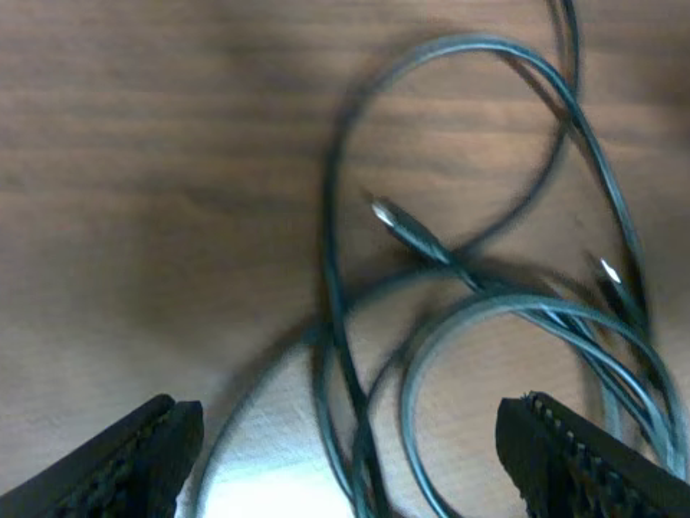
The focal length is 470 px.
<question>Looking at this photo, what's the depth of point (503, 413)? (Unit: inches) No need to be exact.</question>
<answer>4 inches</answer>
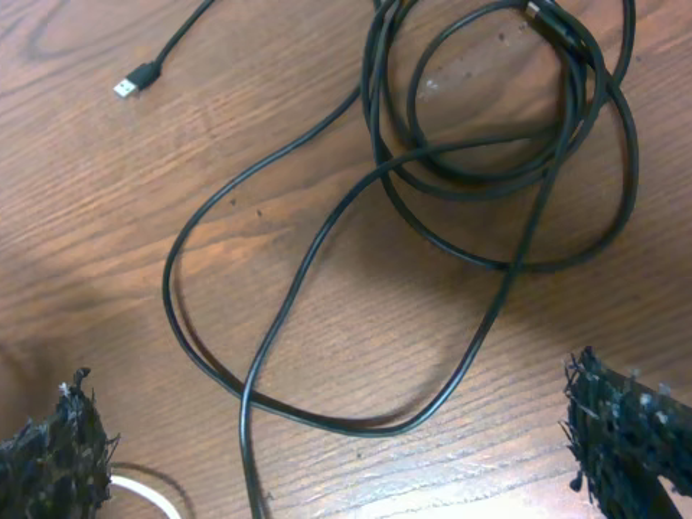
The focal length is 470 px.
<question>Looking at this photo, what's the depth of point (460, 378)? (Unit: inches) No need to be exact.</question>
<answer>9 inches</answer>
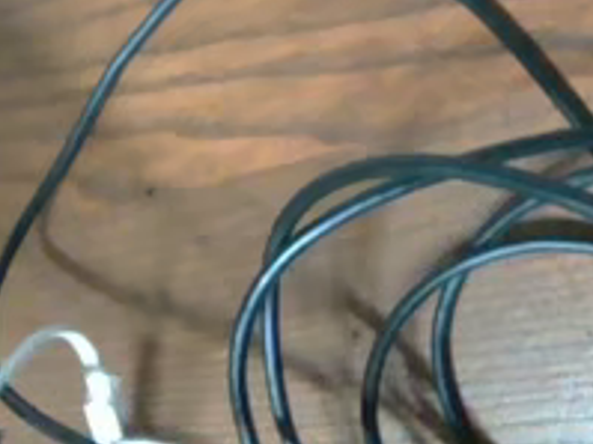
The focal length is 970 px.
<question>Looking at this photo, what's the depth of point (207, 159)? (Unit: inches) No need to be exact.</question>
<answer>12 inches</answer>
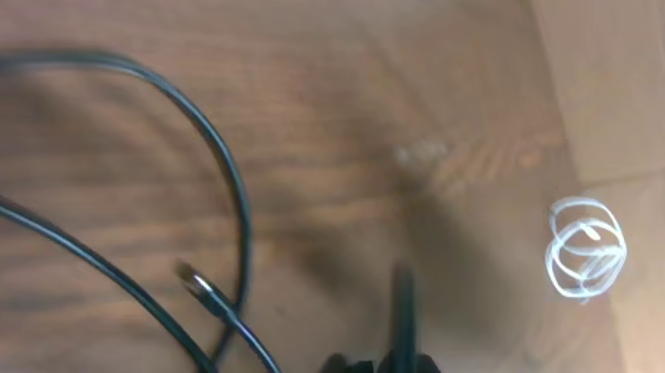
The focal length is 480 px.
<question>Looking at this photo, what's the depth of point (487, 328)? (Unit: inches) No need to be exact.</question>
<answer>17 inches</answer>
